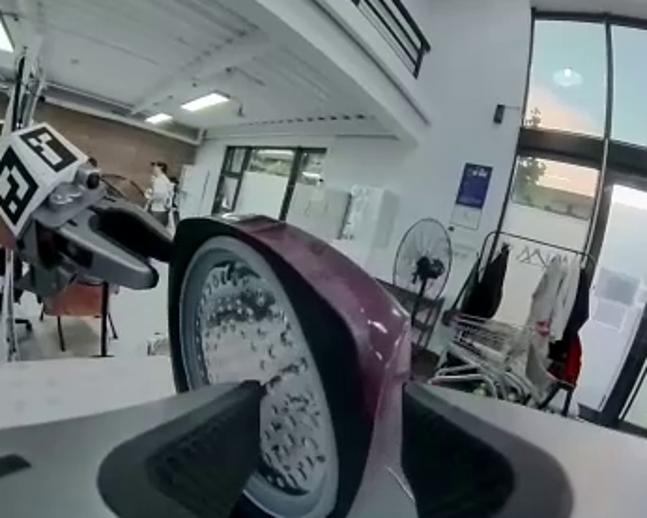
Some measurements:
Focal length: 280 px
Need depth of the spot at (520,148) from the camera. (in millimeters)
It's about 2548 millimeters away.
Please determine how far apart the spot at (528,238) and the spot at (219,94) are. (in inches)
About 146 inches, straight-line.
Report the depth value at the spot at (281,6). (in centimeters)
144 centimeters.
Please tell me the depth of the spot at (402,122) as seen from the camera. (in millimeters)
The depth is 2750 millimeters.
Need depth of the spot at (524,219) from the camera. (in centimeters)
257 centimeters or so.
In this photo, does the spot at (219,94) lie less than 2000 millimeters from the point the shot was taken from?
No
